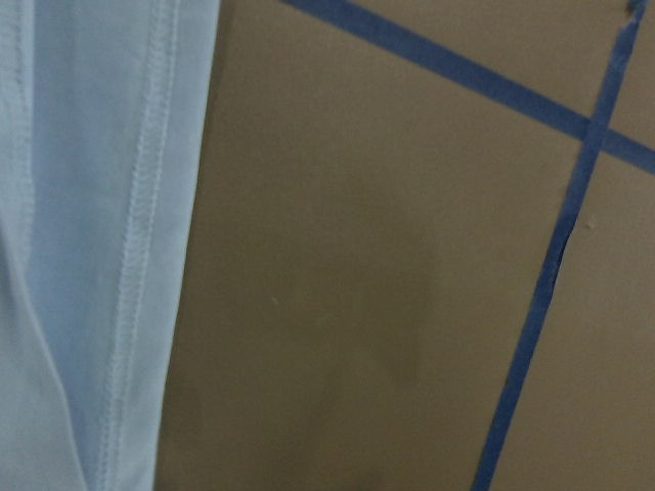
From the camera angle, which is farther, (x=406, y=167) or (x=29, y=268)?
(x=406, y=167)

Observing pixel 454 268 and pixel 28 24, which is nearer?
pixel 28 24

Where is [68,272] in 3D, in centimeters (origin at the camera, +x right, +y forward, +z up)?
(-8.1, 14.7, -0.9)

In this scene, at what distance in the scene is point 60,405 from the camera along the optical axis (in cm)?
15.0

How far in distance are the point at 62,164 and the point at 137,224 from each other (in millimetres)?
28

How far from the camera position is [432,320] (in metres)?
0.19

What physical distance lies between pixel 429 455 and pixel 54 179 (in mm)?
174

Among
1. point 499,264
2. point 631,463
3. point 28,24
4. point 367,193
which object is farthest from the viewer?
point 631,463

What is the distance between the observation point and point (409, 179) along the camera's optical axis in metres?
0.18

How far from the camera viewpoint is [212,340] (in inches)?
6.46

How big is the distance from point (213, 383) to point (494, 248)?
0.401 feet

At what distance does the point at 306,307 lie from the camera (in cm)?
17.3

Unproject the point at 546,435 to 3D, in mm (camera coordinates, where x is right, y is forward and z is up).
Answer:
(99, 216, -88)

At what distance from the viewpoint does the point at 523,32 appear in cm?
18.6

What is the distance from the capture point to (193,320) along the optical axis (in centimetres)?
16.1

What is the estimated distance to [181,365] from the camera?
0.531 feet

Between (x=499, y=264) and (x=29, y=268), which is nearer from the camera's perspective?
(x=29, y=268)

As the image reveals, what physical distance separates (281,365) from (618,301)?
0.523ft

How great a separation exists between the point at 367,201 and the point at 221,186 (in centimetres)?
5.3

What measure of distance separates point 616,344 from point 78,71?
246 millimetres

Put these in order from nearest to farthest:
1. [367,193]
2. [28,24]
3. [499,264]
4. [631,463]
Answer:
[28,24], [367,193], [499,264], [631,463]

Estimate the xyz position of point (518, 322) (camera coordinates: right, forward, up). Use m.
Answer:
(0.082, 0.203, -0.034)

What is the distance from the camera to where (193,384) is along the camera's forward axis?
0.16 m
